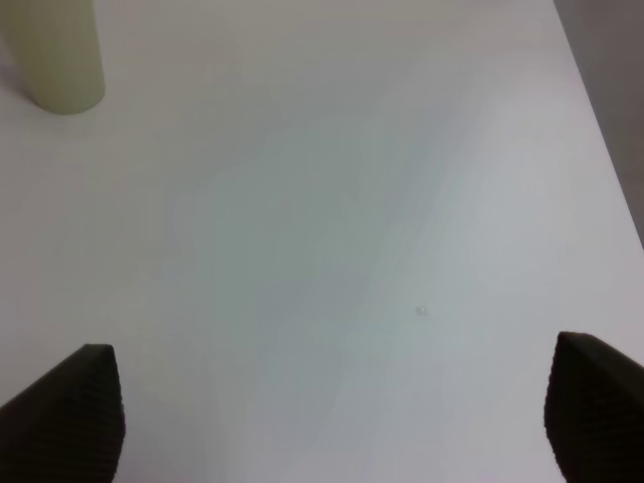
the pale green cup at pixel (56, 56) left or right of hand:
left
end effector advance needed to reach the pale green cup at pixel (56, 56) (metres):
0.336
